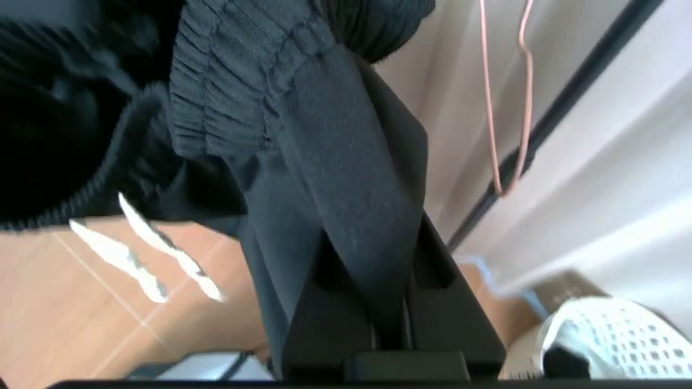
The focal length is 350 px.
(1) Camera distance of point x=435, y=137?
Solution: 84.7 centimeters
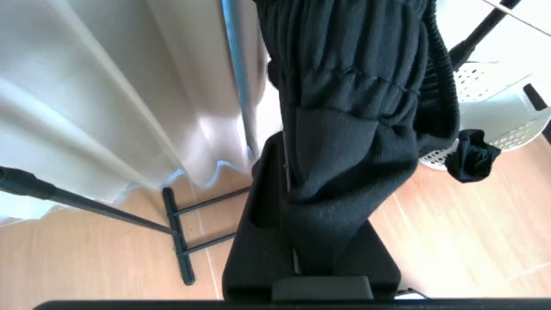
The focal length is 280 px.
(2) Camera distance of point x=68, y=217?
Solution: 121.2 centimeters
